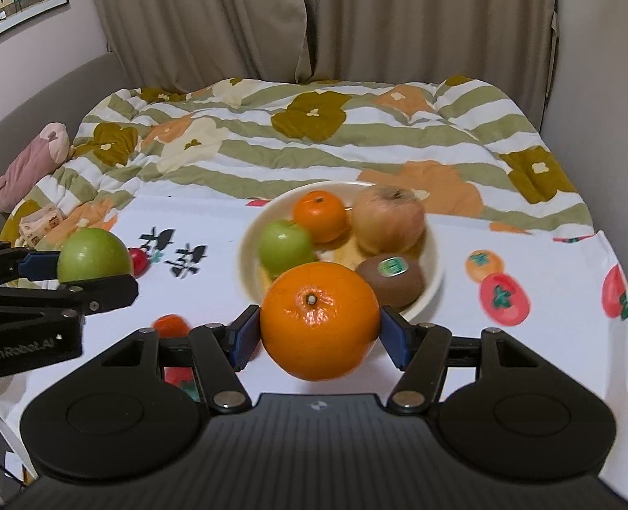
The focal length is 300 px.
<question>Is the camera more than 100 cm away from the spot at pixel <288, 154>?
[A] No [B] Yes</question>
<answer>A</answer>
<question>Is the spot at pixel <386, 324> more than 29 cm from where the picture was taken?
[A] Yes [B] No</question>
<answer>B</answer>
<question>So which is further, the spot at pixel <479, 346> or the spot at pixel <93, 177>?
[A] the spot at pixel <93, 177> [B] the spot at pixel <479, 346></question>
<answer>A</answer>
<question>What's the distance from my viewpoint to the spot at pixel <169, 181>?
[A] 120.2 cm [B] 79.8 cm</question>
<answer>B</answer>
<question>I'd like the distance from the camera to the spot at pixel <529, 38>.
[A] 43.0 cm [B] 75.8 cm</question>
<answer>B</answer>
